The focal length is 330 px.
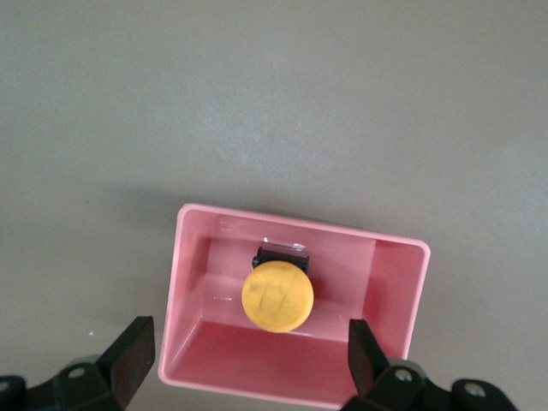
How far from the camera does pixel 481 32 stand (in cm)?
24.3

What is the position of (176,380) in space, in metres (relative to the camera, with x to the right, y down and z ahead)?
(-0.059, 0.103, 0.195)

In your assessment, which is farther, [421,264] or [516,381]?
[516,381]

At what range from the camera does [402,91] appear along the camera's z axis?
24.7 cm

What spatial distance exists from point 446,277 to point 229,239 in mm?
175

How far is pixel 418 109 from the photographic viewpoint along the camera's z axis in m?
0.248

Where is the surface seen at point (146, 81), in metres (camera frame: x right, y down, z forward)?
(-0.096, -0.093, 0.244)

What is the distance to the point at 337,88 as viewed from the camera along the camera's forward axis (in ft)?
0.807

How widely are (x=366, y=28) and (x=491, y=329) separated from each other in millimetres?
257

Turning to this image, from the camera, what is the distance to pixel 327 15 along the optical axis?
240mm

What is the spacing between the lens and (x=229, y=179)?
252 mm

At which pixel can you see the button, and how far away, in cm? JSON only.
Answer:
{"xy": [276, 296], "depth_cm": 17.6}

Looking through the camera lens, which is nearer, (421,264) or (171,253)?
(421,264)

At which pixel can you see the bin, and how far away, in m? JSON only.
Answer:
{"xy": [394, 283], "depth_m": 0.222}

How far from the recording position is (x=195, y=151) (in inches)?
9.82

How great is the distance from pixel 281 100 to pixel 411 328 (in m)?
0.178

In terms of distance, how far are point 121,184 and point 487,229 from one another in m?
0.287

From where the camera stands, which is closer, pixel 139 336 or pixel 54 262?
pixel 139 336

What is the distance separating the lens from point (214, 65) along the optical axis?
243 millimetres
